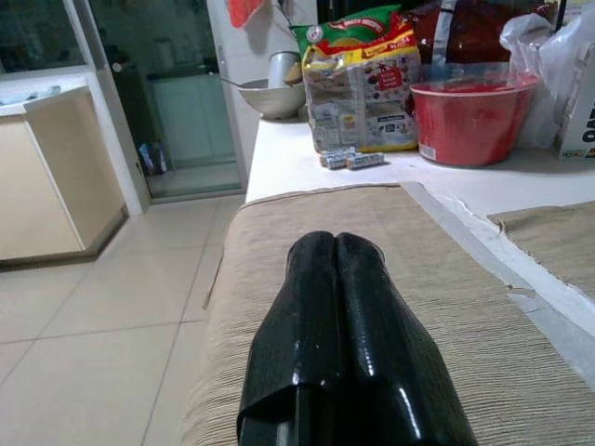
> At what distance from the camera does the surface at x=297, y=153 appear?
A) 97.5 inches
B) 45.5 inches
C) 21.2 inches
C) 21.2 inches
> Give me the range from the camera to the surface at x=474, y=50.
A) 28.6 inches
B) 18.7 inches
C) 12.3 inches
B) 18.7 inches
> What depth does the camera see the surface at x=423, y=19 at?
A) 13.5 inches
B) 29.0 inches
C) 19.8 inches
C) 19.8 inches
> how far is the surface at x=474, y=50 from the surface at x=216, y=348 in real life
A) 18.7 inches
B) 29.4 inches
C) 11.9 inches
D) 7.6 inches
A) 18.7 inches
> Distance of the surface at x=452, y=202 relative to the surface at x=423, y=19?
A) 21.2 inches
B) 6.3 inches
C) 3.4 inches
D) 11.5 inches
D) 11.5 inches
